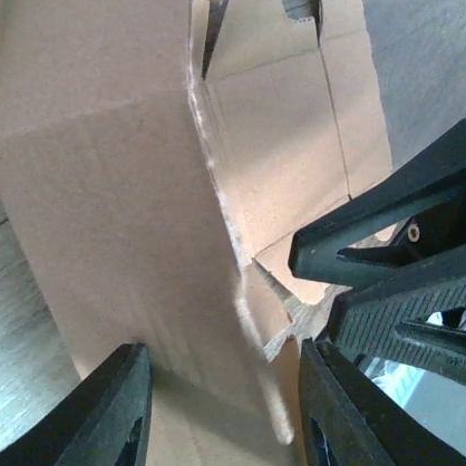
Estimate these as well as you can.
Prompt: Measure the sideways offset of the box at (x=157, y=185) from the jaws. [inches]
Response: left: 0.5

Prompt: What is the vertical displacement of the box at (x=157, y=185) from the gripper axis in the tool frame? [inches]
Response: up: 1.7

